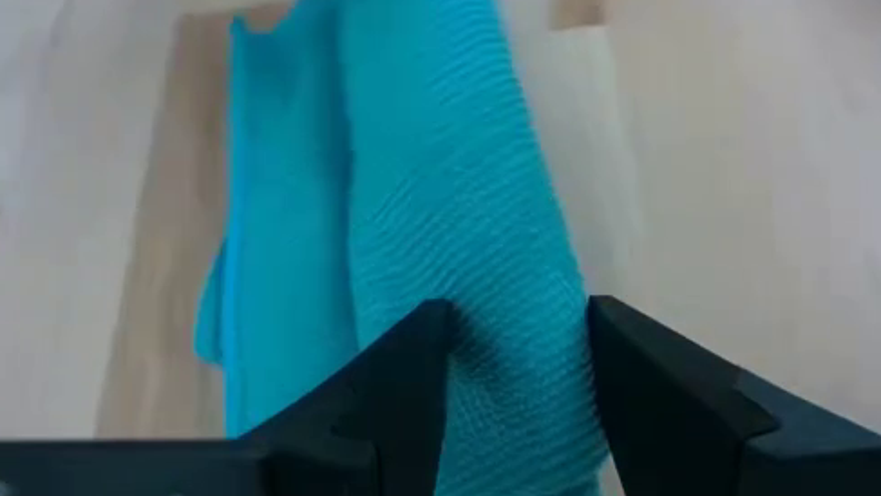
From the jaws, how far left or right is the teal towel at (395, 214)? A rough figure will do. Spell it out.
Answer: two centimetres left
From the camera, how far is the teal towel at (395, 214)? A rough figure will do. Spell it out.
Answer: eleven centimetres
